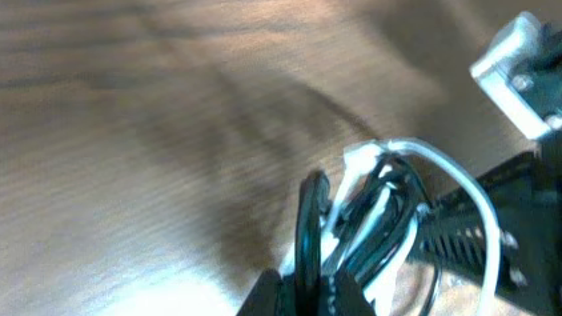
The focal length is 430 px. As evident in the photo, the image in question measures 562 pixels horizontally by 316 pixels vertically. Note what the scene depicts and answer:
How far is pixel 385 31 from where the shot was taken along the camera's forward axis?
0.248 metres

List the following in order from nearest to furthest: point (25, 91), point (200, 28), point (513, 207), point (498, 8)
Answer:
1. point (513, 207)
2. point (25, 91)
3. point (200, 28)
4. point (498, 8)

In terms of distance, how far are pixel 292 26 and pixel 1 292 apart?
0.592 ft

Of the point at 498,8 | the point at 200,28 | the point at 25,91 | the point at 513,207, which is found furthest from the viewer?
the point at 498,8

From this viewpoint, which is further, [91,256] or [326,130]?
[326,130]

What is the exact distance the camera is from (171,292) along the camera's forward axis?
8.05 inches

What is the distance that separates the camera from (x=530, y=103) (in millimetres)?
150

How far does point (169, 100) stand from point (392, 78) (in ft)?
0.409

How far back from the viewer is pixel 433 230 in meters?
0.198

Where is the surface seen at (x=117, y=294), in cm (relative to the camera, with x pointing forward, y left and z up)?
(19.9, 7.2, -6.0)

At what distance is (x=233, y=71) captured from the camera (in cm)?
22.0

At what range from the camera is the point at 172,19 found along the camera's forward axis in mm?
213

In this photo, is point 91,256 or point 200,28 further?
point 200,28

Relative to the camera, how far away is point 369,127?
24.0cm

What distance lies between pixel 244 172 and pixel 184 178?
0.029 metres

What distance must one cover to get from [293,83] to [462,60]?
0.115 meters

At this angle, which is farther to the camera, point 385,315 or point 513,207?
point 385,315

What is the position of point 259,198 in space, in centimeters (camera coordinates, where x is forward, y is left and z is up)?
(21.9, 1.1, -2.0)

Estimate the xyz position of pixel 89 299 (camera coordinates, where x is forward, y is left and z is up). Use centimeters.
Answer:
(19.5, 8.3, -6.1)

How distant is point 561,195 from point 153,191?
17.5cm

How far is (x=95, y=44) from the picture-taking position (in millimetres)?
203

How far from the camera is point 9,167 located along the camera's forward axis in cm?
19.0
